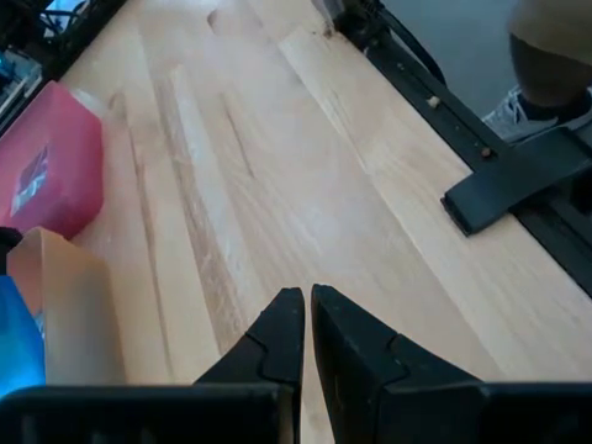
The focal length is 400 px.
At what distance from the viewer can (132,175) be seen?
40.3 centimetres

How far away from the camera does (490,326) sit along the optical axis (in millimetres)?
185

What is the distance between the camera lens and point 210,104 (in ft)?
1.223

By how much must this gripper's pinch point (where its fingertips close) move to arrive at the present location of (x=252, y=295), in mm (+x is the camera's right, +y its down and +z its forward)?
(-31, 28, 152)

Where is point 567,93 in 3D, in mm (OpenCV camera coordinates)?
(535, -254, 827)

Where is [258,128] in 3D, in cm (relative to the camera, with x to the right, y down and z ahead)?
(-3.1, -7.4, 32.0)

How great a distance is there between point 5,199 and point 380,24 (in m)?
0.556

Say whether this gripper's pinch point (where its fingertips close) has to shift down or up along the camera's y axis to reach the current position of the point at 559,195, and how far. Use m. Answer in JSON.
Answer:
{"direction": "up", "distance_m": 0.033}

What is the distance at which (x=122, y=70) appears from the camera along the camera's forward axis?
51.6 cm

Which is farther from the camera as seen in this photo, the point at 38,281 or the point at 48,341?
the point at 38,281

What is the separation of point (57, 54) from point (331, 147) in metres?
0.617

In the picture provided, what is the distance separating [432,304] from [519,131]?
3.157 feet

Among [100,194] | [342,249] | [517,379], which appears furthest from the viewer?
[100,194]

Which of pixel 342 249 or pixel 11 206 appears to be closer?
pixel 342 249

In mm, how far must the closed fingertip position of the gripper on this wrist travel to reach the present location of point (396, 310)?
114

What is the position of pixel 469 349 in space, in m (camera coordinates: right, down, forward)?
(0.078, 0.058, 0.185)

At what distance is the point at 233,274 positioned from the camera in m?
0.277

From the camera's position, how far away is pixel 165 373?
10.89 inches

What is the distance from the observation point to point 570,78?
752 millimetres

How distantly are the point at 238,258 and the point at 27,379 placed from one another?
0.577 ft

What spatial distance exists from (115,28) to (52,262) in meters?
0.442

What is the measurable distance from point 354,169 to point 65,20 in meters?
0.696

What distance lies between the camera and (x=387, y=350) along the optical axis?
69 mm

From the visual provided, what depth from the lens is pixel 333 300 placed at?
9.5 cm

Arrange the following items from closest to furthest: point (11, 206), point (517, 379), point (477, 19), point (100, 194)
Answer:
point (517, 379)
point (100, 194)
point (11, 206)
point (477, 19)

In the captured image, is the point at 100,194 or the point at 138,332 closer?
the point at 138,332

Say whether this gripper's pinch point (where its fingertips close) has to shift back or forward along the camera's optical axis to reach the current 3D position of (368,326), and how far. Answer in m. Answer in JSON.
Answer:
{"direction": "back", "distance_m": 0.029}
